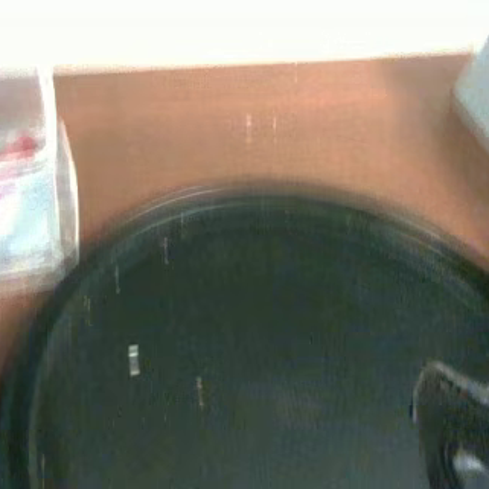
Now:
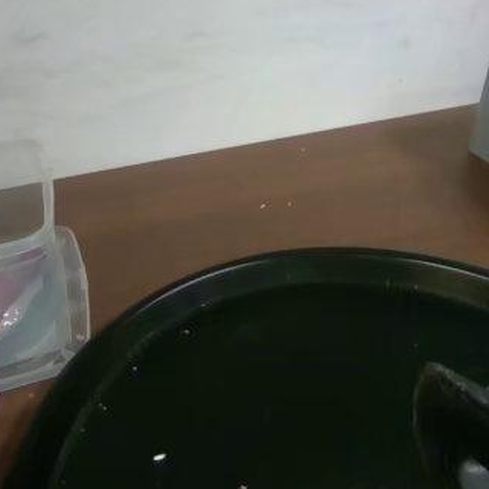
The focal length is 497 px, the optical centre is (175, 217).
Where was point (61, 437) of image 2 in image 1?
[51, 326]
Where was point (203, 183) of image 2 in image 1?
[194, 88]
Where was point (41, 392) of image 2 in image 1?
[32, 282]
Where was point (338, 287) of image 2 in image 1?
[304, 218]
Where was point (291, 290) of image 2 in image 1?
[262, 215]
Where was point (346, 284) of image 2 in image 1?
[312, 216]
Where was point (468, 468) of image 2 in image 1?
on the gripper
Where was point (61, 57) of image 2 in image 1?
out of view
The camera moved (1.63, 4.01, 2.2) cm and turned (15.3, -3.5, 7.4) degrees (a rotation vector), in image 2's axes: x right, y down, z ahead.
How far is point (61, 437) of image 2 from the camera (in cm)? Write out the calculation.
Match in image 1: (51, 326)
Lens distortion: small
Corrected for the turn = (51, 326) rotated by (-15.3, 3.5, -7.4) degrees = (97, 490)
Parallax in y = 490 - 437 = 53 px
Pixels from centre = 490 - 217 = 273 px
Depth = (focal length · move down - pixels from centre · move ahead) / parallax = (497 · 4.01 - 273 · 2.2) / 53 = (1992.97 - 600.6) / 53 = 1392.37 / 53 = 26.3 cm
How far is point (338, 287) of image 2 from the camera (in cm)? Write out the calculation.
Match in image 1: (304, 218)
Lens distortion: small
Corrected for the turn = (304, 218) rotated by (-15.3, 3.5, -7.4) degrees = (350, 335)
Parallax in y = 335 - 287 = 48 px
Pixels from centre = 335 - 217 = 118 px
Depth = (focal length · move down - pixels from centre · move ahead) / parallax = (497 · 4.01 - 118 · 2.2) / 48 = (1992.97 - 259.6) / 48 = 1733.37 / 48 = 36.1 cm
